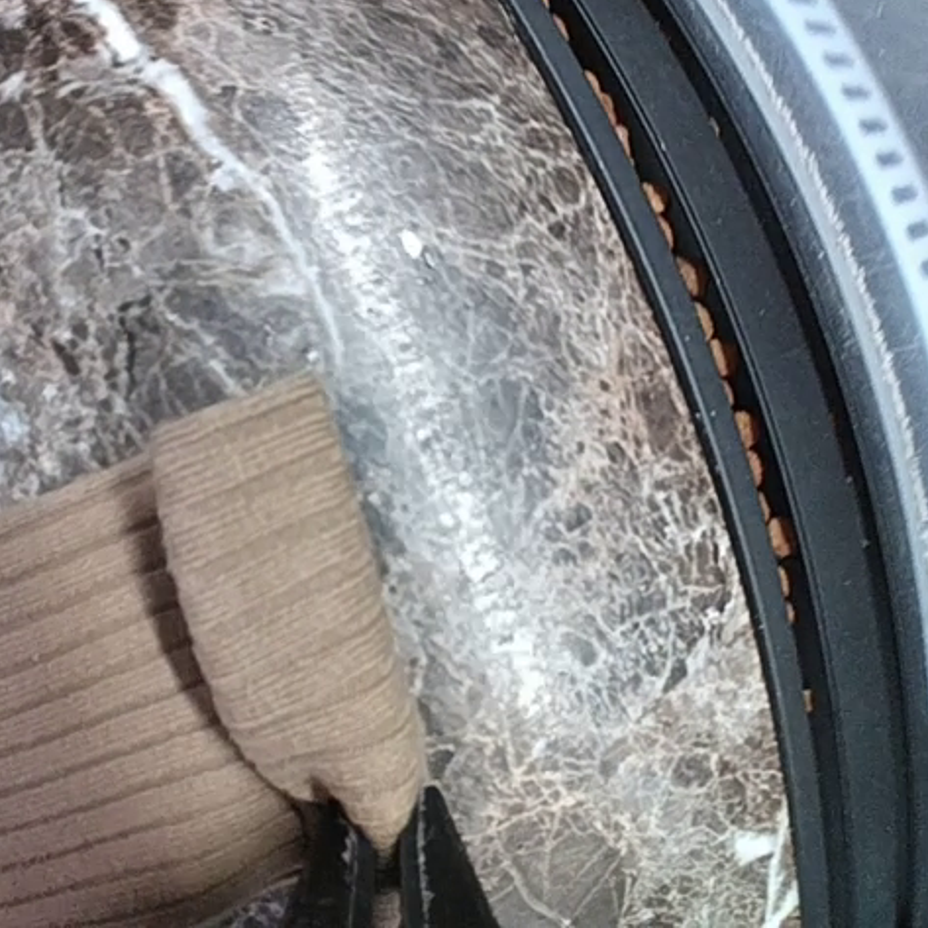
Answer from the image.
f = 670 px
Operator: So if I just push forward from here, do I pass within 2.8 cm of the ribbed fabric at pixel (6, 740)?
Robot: no
